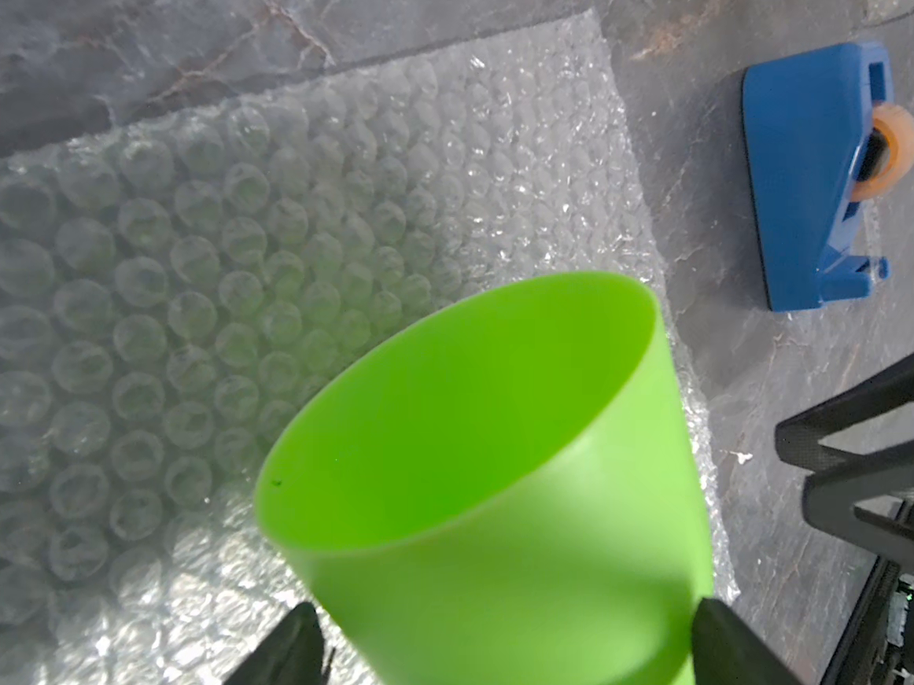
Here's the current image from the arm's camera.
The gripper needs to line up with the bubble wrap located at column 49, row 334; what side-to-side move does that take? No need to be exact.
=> Something like 8 centimetres left.
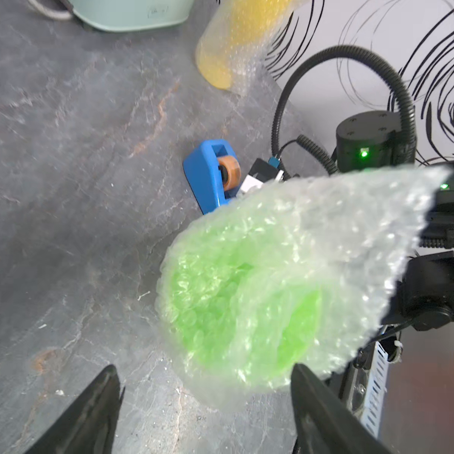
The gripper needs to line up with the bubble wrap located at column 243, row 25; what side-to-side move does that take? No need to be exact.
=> Something like 6 centimetres right.
